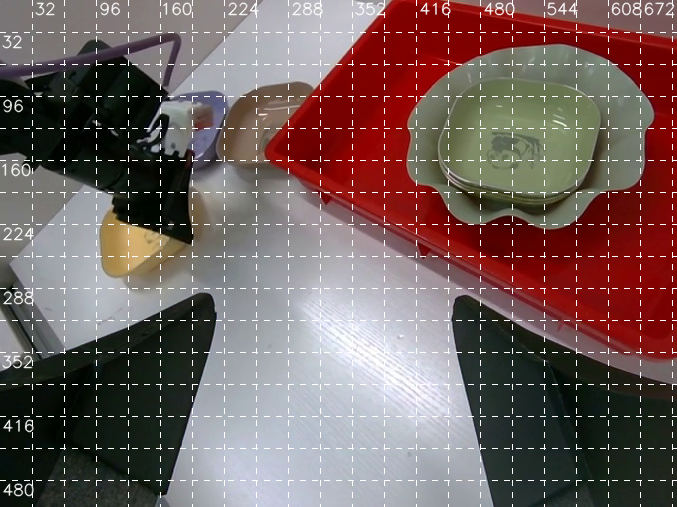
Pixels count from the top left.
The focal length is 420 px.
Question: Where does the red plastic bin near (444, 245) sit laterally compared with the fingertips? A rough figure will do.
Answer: Right by 0.09 meters

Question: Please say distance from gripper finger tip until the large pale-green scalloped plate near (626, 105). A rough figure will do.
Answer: 0.39 meters

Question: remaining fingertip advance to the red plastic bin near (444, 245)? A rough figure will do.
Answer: 0.16 meters

